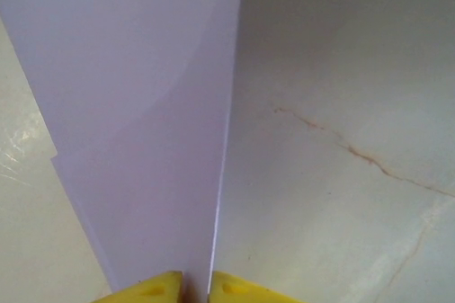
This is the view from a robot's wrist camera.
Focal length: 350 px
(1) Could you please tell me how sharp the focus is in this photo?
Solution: Rather soft and slightly blurry.
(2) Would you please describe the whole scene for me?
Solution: A pale purple, sheet-like item extends from the top of the view down to a pair of yellow gripper tips at the bottom edge. Behind it is a pale, slightly shiny surface. A thin reddish-brown line, resembling a crack or vein, runs across the surface on the right.
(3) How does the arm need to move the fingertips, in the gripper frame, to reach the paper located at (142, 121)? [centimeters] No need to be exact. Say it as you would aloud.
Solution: two centimetres left, then three centimetres up, then four centimetres forward
